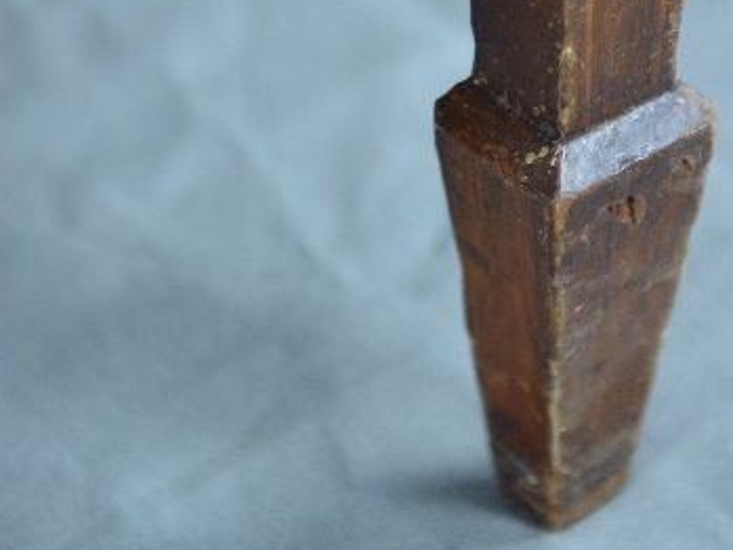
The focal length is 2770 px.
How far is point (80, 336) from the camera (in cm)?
59.0
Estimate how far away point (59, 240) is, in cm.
61.3
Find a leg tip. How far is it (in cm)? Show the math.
Position in the image: (557, 490)
Endpoints: (500, 488), (618, 492)
Size in the image = √((618 - 500)² + (492 - 488)²) = 118 px
Physical size ≈ 2.3 cm
Depth = focal length · physical size / size in the image = 2770 · 2.3 / 118 = 54.0 cm
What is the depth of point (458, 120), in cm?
48.4
